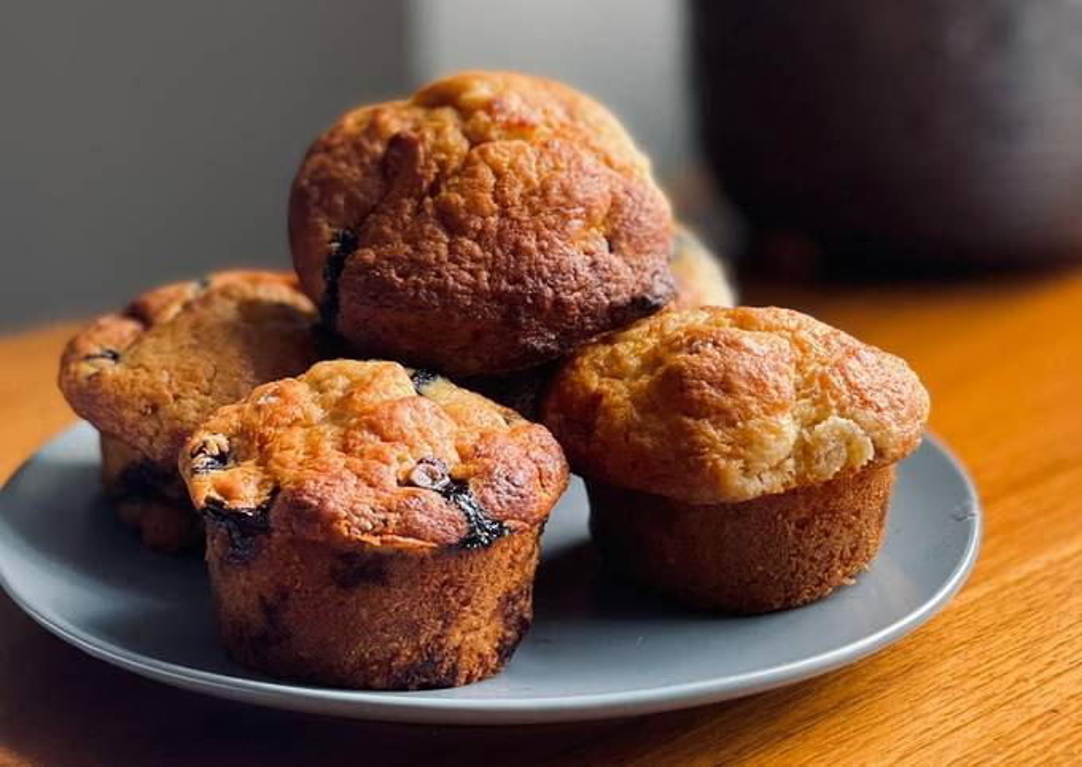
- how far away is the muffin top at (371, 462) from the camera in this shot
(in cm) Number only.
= 39.7
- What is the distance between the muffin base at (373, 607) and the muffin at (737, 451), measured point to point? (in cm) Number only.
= 7.4
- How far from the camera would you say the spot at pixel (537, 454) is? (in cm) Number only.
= 40.8
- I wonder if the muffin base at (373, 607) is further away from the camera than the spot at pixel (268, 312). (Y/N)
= N
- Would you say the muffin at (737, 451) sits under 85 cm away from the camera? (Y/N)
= Y
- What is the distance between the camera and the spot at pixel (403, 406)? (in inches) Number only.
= 16.1
